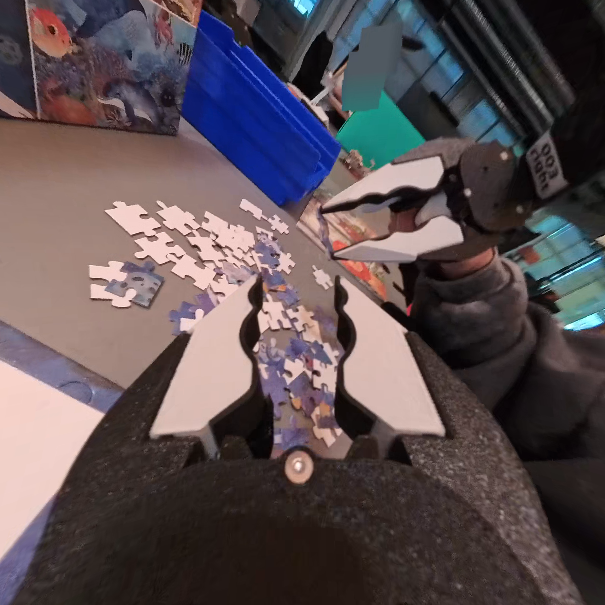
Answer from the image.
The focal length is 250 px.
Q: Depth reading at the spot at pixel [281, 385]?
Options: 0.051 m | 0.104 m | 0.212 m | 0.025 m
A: 0.212 m
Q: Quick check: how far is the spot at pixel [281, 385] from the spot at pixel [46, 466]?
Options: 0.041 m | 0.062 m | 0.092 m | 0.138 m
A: 0.138 m
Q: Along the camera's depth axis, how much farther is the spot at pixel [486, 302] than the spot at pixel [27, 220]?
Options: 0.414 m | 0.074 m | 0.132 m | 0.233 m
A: 0.132 m
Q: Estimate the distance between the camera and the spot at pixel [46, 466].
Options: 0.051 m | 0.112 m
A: 0.112 m
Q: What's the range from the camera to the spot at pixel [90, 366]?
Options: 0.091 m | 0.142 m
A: 0.142 m
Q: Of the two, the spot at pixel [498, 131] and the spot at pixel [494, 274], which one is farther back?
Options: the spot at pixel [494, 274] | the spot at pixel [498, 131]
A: the spot at pixel [498, 131]
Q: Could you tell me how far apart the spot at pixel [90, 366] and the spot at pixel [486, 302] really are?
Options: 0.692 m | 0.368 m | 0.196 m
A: 0.368 m
